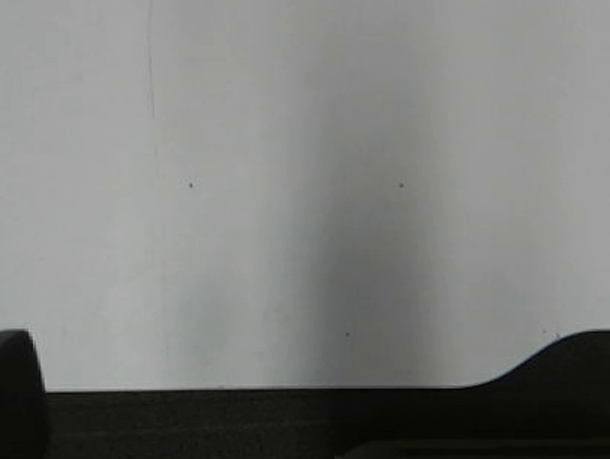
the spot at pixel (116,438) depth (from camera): 978 mm
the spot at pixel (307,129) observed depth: 322 mm
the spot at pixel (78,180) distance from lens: 318 mm
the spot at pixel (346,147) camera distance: 323 mm
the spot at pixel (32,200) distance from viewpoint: 317 mm
